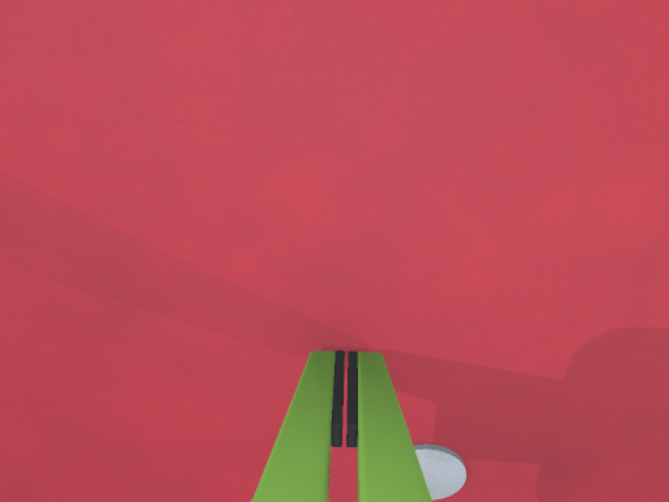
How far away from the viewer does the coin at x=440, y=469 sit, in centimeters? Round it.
13 cm
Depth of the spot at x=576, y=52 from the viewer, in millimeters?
80 mm
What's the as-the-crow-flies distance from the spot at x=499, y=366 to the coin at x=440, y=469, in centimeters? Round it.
4 cm
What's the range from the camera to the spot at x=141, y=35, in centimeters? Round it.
8 cm
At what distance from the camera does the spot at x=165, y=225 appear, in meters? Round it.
0.10 m
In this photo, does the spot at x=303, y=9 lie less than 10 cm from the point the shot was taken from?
yes
